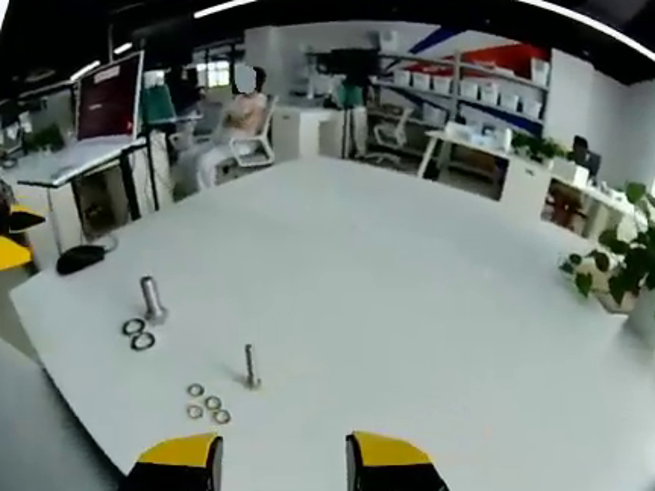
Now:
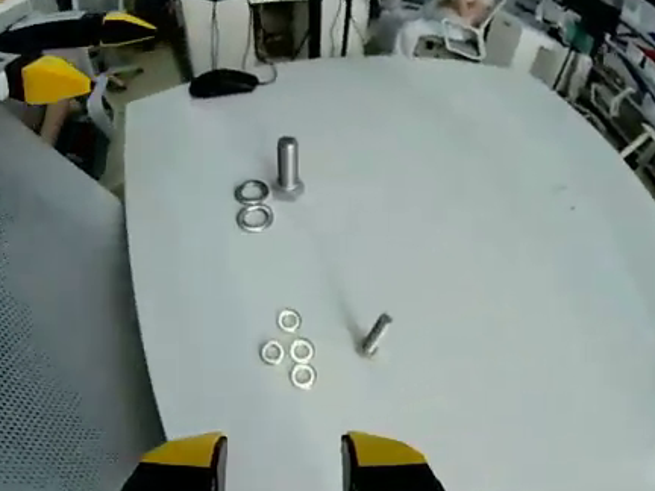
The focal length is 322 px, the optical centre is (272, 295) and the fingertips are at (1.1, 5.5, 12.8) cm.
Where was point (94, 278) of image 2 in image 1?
[39, 411]
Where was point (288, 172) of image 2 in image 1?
[154, 302]
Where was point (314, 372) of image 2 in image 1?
[227, 413]
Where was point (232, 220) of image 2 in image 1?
[128, 348]
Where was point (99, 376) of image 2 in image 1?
[65, 468]
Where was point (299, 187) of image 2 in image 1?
[165, 312]
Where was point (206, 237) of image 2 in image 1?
[113, 363]
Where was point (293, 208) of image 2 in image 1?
[166, 326]
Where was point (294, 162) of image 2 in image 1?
[156, 294]
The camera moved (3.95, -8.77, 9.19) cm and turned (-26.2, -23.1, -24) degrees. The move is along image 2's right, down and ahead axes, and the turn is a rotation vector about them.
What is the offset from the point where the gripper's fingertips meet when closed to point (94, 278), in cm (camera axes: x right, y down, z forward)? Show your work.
Match in image 1: (39, 411)
Lens distortion: too large to triangulate
Depth ≈ 27.7 cm
Right of the camera ≈ -17.1 cm
Down from the camera ≈ -1.7 cm
From the fingertips = (right, down, depth) − fingertips = (-17.1, -1.7, 27.7) − (1.1, 5.5, 12.8) = (-18.2, -7.2, 14.9) cm
Between the fingers? no
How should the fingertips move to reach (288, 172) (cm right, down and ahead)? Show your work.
Match in image 1: (154, 302)
Lens distortion: too large to triangulate
Depth ≈ 29.3 cm
Right of the camera ≈ 1.6 cm
Down from the camera ≈ -11.9 cm
From the fingertips = (right, down, depth) − fingertips = (1.6, -11.9, 29.3) − (1.1, 5.5, 12.8) = (0.5, -17.4, 16.5) cm
Between the fingers? no
